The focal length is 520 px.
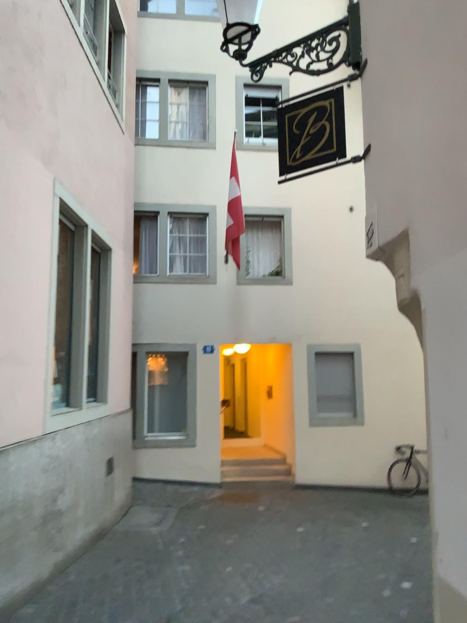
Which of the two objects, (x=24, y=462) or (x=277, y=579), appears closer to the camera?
(x=24, y=462)

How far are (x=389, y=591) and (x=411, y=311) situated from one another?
2936 millimetres

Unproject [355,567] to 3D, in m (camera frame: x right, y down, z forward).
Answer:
(1.14, 2.43, 4.80)

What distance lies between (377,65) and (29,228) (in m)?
2.84

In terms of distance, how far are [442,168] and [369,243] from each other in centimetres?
93

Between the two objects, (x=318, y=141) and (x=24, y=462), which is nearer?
(x=318, y=141)

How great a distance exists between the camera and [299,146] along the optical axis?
3.52 meters

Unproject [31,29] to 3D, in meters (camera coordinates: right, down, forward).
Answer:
(-1.66, -2.27, 4.27)

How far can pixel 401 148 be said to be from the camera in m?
2.52

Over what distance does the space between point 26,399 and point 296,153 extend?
9.06 feet

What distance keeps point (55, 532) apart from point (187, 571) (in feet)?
3.92

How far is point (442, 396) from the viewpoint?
6.88 feet

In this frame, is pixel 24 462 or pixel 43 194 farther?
pixel 43 194

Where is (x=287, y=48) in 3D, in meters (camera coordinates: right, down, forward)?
(0.39, -1.84, 3.73)

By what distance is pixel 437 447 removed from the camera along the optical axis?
2.12m

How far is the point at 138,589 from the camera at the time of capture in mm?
4141

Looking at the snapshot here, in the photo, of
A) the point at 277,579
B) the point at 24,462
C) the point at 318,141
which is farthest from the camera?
the point at 277,579

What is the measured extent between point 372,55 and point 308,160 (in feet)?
2.38

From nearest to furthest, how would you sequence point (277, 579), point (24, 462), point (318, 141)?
point (318, 141) < point (24, 462) < point (277, 579)

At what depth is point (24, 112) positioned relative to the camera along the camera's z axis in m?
4.11

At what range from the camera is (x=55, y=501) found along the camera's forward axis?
457cm

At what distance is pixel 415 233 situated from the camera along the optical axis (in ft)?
7.73

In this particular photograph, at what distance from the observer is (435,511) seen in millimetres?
2115
